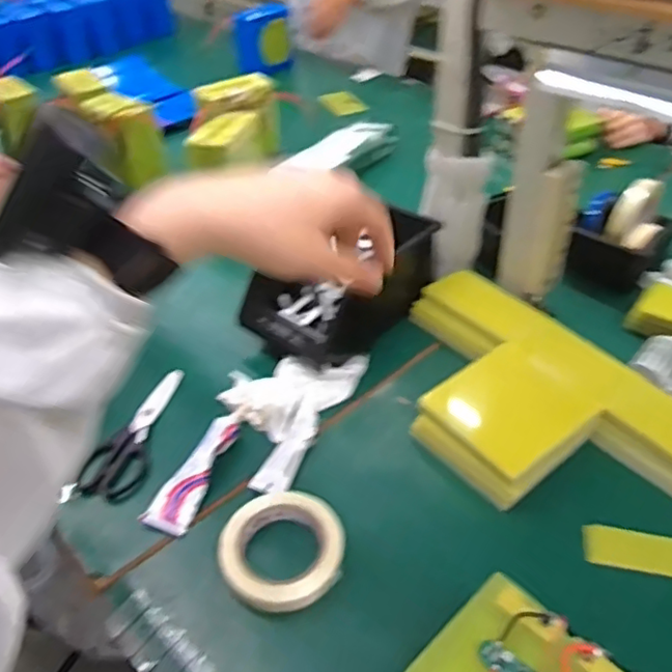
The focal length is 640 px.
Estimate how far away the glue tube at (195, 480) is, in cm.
68.5
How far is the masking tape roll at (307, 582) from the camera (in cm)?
60.6
